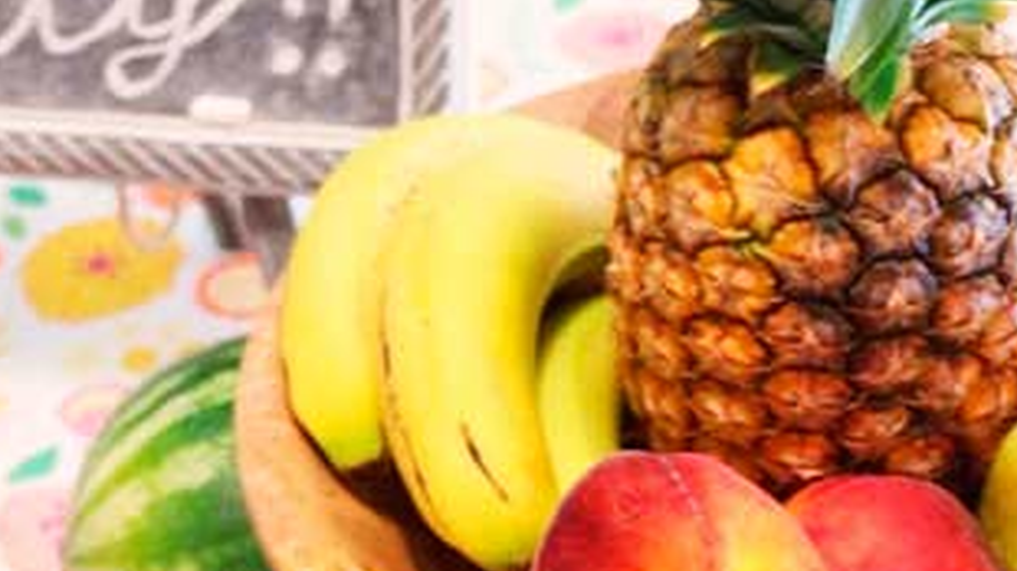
[request] how wide the single banana at (x=487, y=329) is?
1) 4.2 centimeters
2) 14.9 centimeters
3) 7.9 centimeters
[reply] 1)
[request] distance camera the single banana at (x=487, y=329)
1) 72.0 centimeters
2) 50.7 centimeters
3) 35.7 centimeters
4) 25.2 centimeters
[reply] 1)
